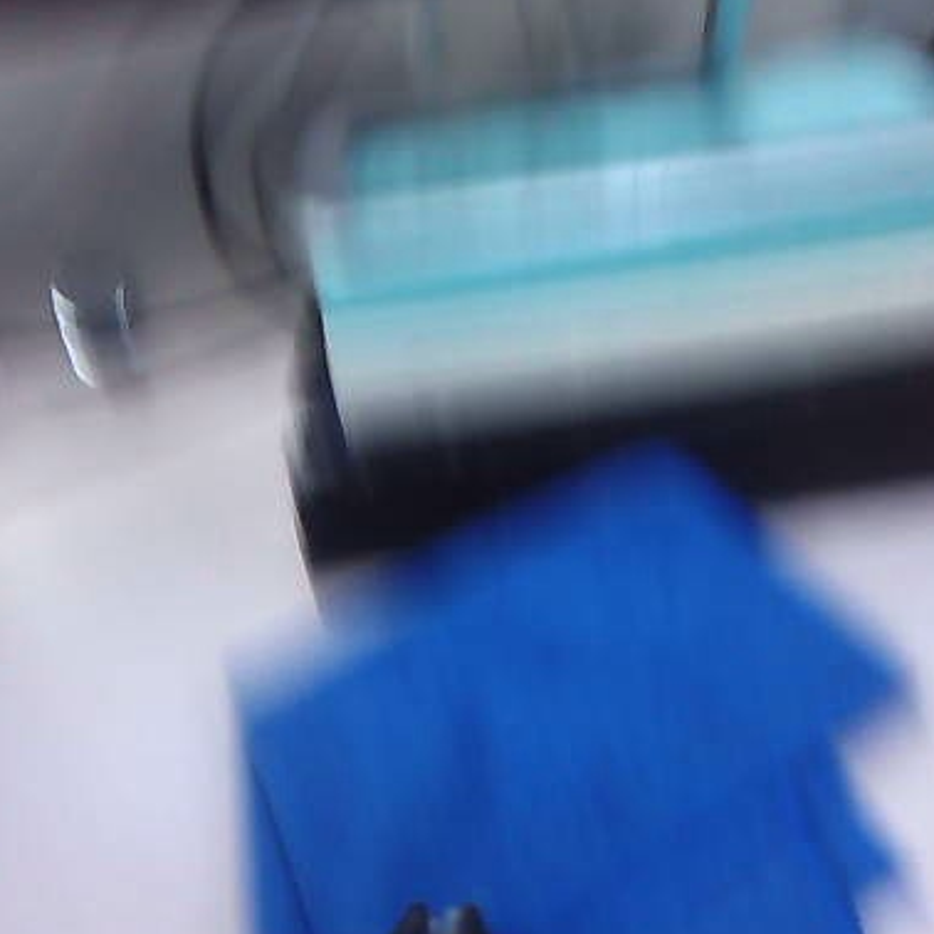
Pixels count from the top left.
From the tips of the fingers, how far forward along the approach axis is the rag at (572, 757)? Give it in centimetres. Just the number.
16.6

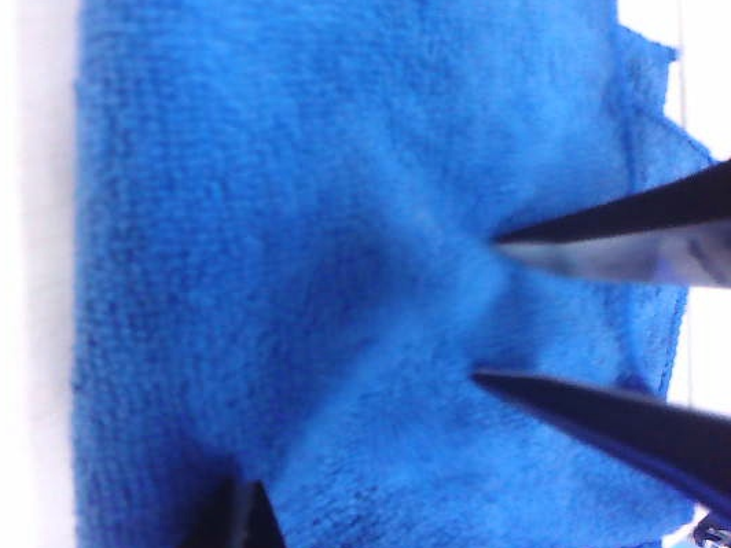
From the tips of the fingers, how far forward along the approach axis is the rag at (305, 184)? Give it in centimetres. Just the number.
3.3

